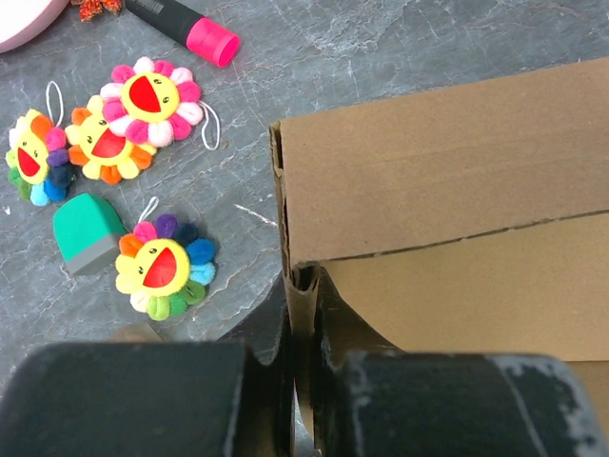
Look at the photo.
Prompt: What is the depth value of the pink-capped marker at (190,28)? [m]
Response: ~0.274 m

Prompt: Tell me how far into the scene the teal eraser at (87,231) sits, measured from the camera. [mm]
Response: ~267 mm

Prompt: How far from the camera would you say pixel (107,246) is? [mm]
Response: ~262 mm

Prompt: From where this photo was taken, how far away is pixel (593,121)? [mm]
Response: ~88 mm

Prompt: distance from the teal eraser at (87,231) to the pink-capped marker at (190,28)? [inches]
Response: ~6.6 in

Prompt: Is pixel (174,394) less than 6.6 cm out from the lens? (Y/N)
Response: Y

